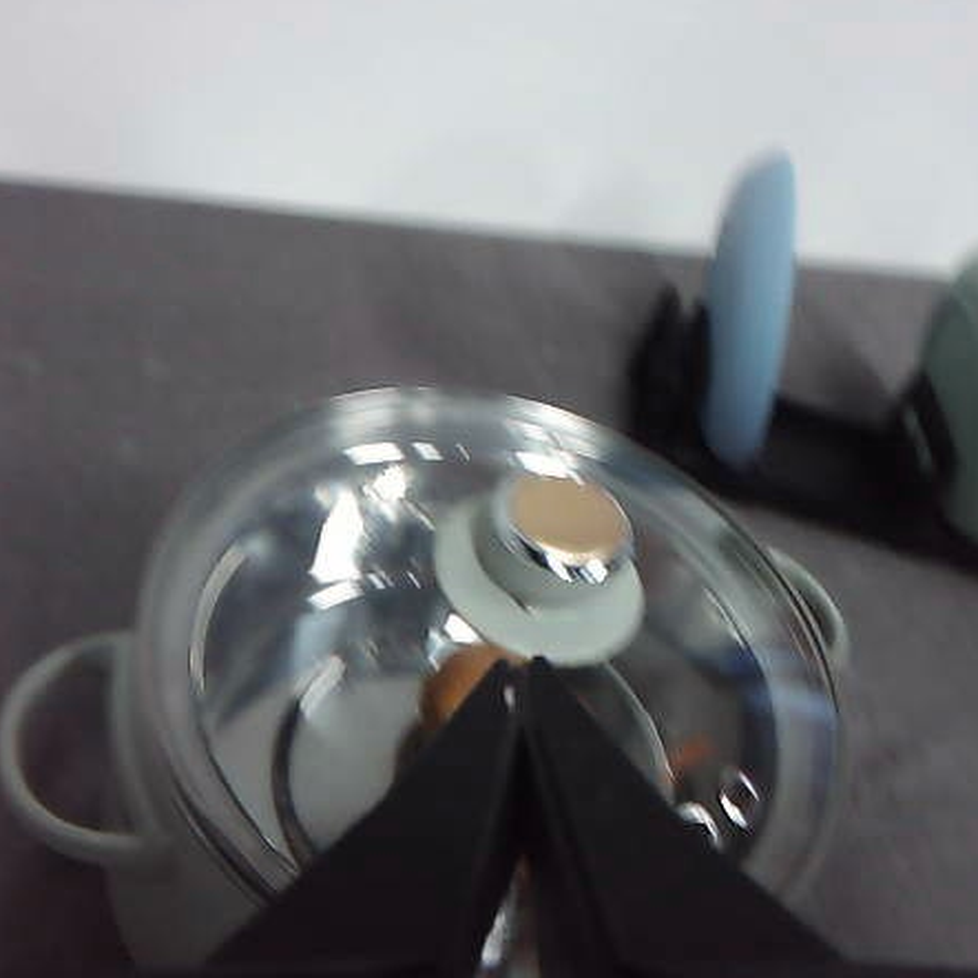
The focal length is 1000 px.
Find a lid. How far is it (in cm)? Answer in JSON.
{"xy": [401, 529], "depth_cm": 42.2}
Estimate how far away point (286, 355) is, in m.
0.65
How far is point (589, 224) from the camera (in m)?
0.89
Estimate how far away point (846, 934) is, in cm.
46.0
